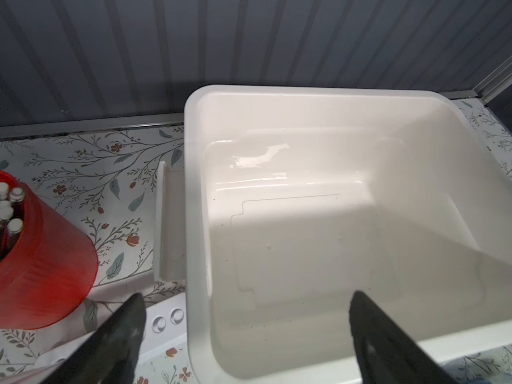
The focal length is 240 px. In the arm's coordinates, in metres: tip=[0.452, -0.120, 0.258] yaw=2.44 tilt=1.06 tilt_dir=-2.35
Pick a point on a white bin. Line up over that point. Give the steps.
White bin: at (348, 190)
Going straight down, the gripper lands at: (216, 332)
Gap right in the picture ≈ 0.215 m
Gap up in the picture ≈ 0.191 m
Picture right, in the arm's axes = (cos(yaw), sin(yaw)) = (cos(2.44), sin(2.44)) = (-0.764, 0.645)
Picture up, in the arm's axes = (-sin(yaw), cos(yaw)) = (-0.645, -0.764)
Move = gap right · picture right + gap up · picture up = 0.215 · (-0.764, 0.645) + 0.191 · (-0.645, -0.764) = (-0.287, -0.007) m
Goal = tip + move = (0.452, -0.120) + (-0.287, -0.007) = (0.165, -0.127) m
Length of the move = √((-0.287)² + (-0.007)²) = 0.287 m
Lined up before moving (within 0.02 m)? 0.287 ≥ 0.02, so no
